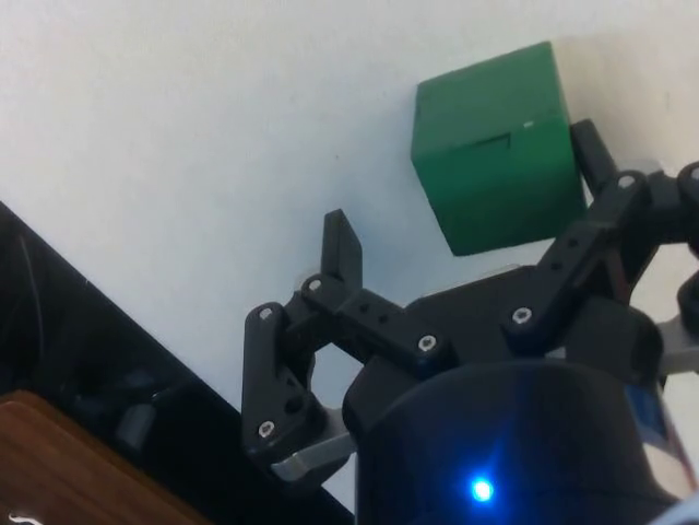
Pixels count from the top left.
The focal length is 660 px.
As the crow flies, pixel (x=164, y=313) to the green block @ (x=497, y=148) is 233 millimeters.
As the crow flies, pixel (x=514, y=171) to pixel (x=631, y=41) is 66 millimeters.
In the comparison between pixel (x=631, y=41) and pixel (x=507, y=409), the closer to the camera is pixel (x=507, y=409).
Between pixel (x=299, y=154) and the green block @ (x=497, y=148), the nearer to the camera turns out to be the green block @ (x=497, y=148).
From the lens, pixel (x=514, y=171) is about 220 millimeters away.
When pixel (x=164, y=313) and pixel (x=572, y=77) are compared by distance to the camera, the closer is pixel (x=572, y=77).
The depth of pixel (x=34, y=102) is 288 millimeters.
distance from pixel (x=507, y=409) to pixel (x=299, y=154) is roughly 195 millimeters
